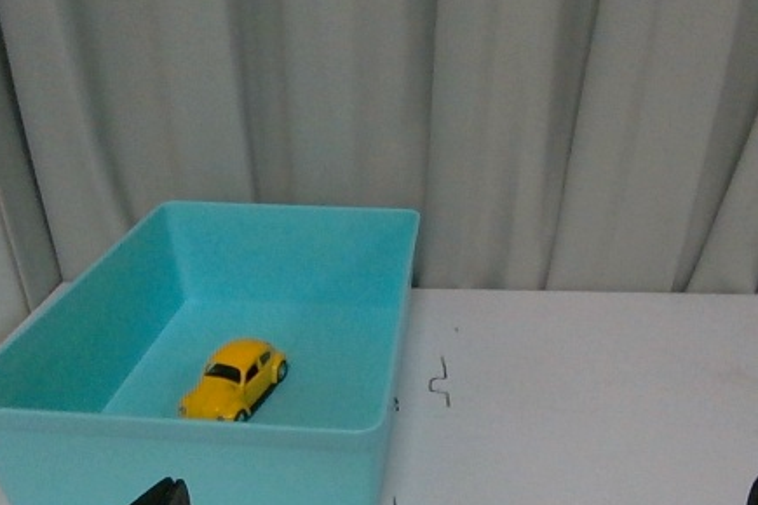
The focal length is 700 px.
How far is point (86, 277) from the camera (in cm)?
48.9
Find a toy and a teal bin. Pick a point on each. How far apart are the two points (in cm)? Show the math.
Toy: at (244, 370), depth ≈ 49.1 cm
Teal bin: at (178, 291), depth ≈ 64.1 cm
Difference in the image plane ≈ 11.5 cm
Depth difference = 64.1 − 49.1 = 15.0 cm
Straight-line distance = √(difference in the image plane² + depth difference²) = √(11.5² + 15.0²) = 18.9 cm
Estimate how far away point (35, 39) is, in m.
0.548
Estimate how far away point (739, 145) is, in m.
0.598
